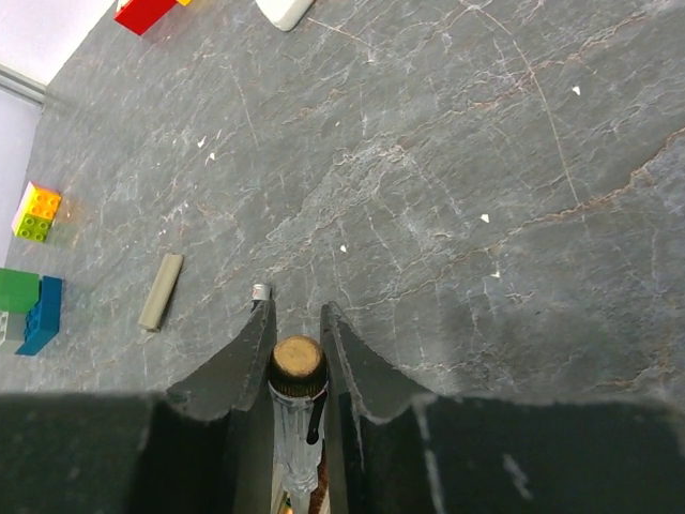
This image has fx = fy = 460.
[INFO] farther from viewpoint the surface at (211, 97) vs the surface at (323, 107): surface at (211, 97)
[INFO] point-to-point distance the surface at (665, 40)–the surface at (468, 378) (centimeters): 13.6
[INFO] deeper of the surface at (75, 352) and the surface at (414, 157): surface at (75, 352)
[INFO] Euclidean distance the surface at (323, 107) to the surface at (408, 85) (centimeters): 5.8
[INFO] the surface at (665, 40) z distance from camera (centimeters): 16.8
